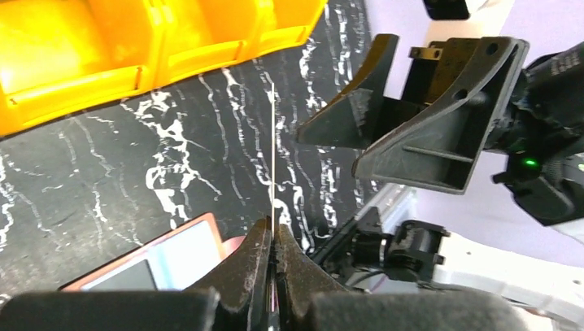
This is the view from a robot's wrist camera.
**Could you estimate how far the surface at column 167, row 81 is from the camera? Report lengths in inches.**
12.2 in or so.

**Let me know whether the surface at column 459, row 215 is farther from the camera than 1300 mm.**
nope

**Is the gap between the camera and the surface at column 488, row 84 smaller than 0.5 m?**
yep

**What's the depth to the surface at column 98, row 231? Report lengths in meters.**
0.290 m, roughly.

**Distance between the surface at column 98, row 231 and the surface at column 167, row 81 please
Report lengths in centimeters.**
It comes to 14.2 cm.

